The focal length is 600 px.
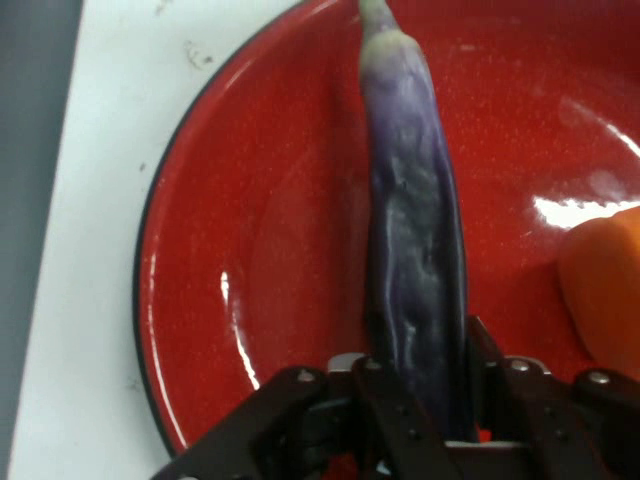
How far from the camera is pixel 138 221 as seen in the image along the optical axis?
0.786ft

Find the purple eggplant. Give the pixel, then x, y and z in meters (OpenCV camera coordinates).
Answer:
[412,250], at (0.026, 0.003, 0.174)

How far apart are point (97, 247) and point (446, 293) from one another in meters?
0.141

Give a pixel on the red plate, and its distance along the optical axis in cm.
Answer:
[250,301], 22.5 cm

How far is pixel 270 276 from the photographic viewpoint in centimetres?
22.6

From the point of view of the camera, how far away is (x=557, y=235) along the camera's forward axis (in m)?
0.222

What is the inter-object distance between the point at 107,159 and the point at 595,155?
0.622 feet

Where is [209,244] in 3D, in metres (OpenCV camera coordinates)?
(-0.041, 0.002, 0.222)

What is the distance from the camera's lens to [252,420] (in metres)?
0.117

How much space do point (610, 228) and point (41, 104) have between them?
36.4 centimetres

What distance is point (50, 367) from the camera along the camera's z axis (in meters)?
0.230

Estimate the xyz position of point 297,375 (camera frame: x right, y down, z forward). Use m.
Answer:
(-0.005, 0.031, 0.136)

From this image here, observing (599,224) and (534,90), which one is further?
(534,90)

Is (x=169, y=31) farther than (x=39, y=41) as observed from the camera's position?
No

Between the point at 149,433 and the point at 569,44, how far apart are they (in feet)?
0.701

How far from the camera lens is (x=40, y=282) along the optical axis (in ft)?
0.780

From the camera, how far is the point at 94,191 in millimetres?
244

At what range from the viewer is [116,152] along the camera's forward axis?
247 mm
